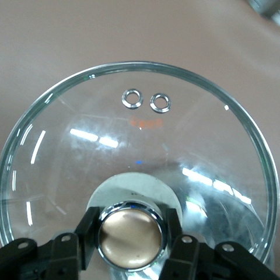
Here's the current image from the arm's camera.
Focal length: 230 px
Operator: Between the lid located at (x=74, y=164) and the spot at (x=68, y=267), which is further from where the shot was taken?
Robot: lid located at (x=74, y=164)
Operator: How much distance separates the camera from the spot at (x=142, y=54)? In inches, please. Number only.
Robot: 17.5
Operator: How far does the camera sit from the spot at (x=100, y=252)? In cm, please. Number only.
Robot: 13.5
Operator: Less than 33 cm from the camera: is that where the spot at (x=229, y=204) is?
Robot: Yes
